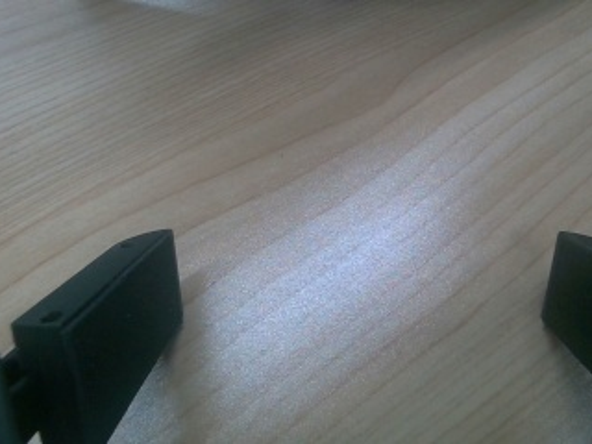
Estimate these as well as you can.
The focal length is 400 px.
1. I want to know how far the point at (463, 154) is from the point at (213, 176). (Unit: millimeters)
94
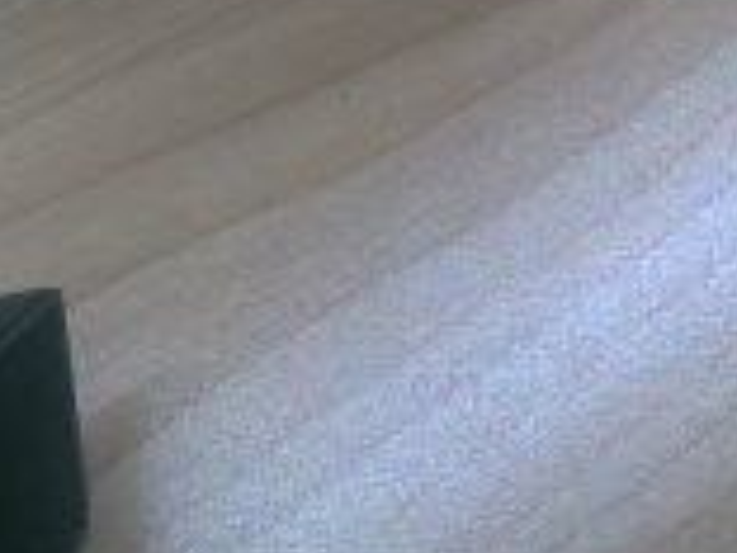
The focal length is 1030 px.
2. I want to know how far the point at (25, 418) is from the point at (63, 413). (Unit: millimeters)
9
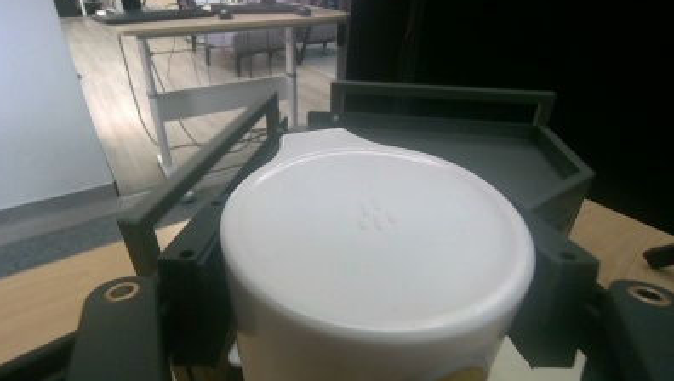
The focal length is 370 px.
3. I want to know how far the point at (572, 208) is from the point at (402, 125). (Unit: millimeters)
188
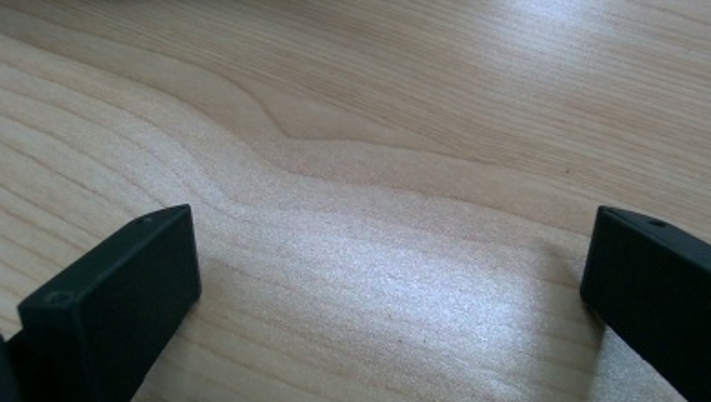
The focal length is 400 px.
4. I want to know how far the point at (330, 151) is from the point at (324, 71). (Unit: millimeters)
40
